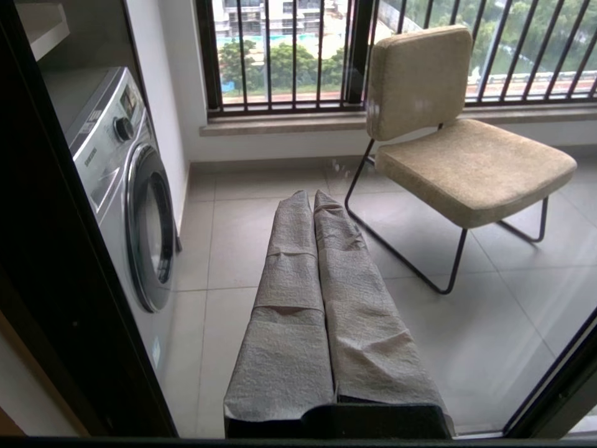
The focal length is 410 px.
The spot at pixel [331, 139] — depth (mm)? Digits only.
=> 2156
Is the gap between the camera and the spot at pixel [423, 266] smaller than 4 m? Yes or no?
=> yes
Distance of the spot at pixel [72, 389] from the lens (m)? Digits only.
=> 0.634
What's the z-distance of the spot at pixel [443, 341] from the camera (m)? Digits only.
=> 1.414
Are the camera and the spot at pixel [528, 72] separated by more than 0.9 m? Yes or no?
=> yes
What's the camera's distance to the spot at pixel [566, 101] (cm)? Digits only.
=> 230.7
